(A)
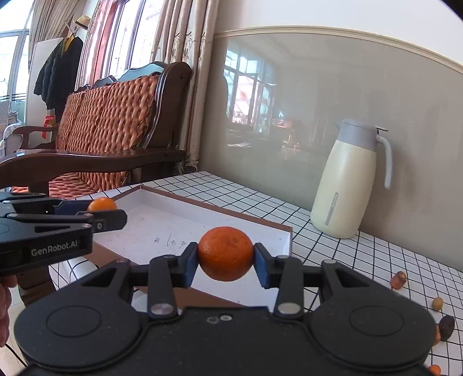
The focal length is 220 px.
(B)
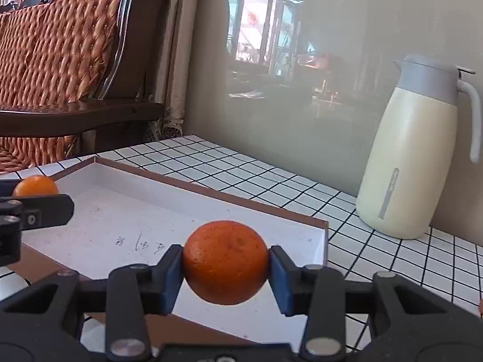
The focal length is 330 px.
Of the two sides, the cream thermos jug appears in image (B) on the right.
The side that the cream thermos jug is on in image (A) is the right.
